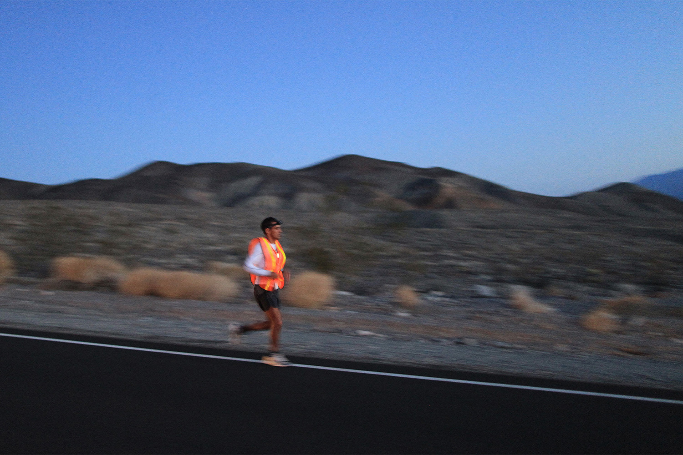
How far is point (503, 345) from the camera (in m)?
10.125
